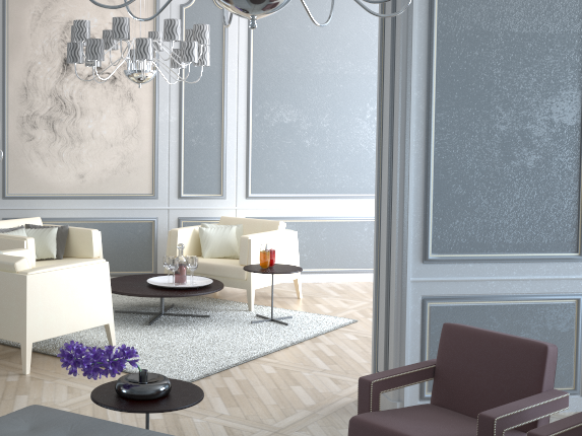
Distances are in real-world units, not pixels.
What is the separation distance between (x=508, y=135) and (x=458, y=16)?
61 centimetres

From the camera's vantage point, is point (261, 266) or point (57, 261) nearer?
point (261, 266)

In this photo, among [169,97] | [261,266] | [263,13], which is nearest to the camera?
[263,13]

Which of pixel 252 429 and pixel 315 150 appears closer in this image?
pixel 252 429

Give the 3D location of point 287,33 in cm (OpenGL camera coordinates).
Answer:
(-3, 159, -773)

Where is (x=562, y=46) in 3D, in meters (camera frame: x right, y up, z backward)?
(1.28, 0.82, -4.37)

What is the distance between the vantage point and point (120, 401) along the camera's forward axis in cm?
319

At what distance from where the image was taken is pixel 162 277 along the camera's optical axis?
6.54 m

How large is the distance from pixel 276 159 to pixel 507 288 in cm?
369

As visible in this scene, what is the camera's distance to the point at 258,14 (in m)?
2.27

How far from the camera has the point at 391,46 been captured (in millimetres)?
4265

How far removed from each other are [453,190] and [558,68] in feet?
2.54

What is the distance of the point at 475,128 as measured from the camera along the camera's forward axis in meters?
4.31

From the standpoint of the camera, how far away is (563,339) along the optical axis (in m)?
4.52

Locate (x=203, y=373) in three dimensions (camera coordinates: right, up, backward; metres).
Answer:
(-0.48, -0.85, -4.96)

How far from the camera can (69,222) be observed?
293 inches

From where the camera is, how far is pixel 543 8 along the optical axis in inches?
170

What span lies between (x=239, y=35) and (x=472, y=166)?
3.79m

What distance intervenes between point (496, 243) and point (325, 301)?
2916 millimetres

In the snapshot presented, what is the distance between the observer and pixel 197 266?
6344 mm

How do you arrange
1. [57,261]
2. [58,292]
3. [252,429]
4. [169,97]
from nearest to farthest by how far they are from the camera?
1. [252,429]
2. [58,292]
3. [57,261]
4. [169,97]

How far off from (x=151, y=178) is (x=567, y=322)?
4.05 meters

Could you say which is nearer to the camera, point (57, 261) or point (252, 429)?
point (252, 429)
